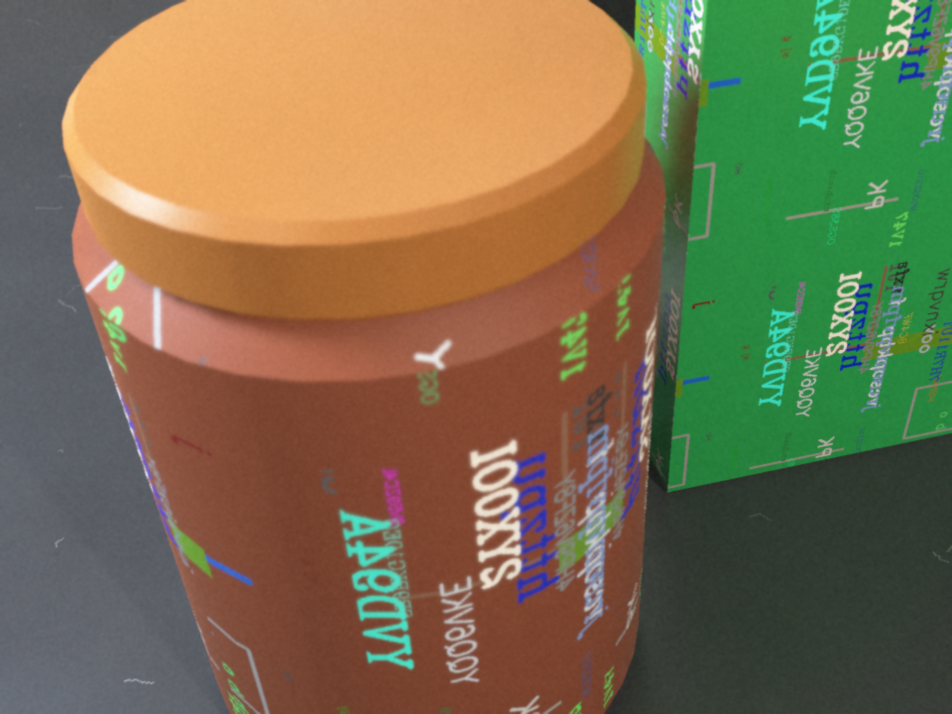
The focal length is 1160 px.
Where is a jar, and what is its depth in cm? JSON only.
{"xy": [384, 339], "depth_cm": 14.4}
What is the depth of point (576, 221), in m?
0.15
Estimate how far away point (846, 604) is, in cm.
24.5
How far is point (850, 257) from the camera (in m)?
0.24
